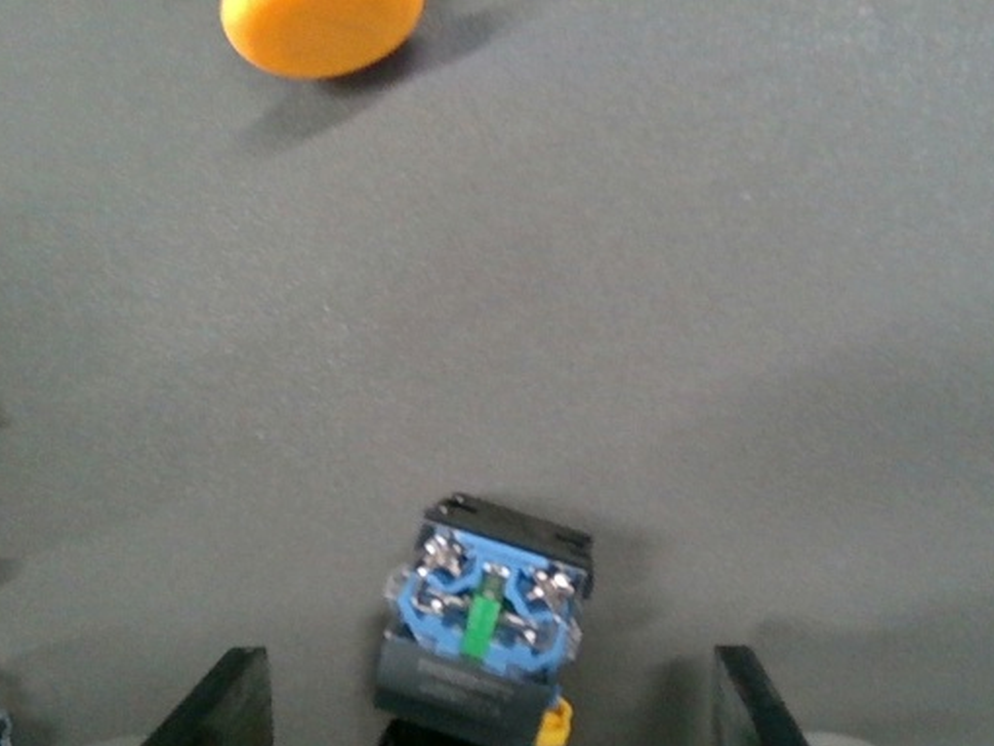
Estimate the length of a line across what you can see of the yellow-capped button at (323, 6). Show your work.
Actual size ≈ 3.6 cm
Edge pixels: (221, 6), (422, 6)
Apparent size = 422 - 221 = 201 px
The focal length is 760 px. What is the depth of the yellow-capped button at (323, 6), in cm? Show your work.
Distance = focal length × actual size / apparent size = 760 × 3.6 / 201 = 13.6 cm
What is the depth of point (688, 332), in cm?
15.7
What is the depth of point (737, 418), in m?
0.157
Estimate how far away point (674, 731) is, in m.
0.163
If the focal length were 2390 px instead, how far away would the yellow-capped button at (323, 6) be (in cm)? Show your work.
Distance = focal length × actual size / apparent size = 2390 × 3.6 / 201 = 42.8 cm
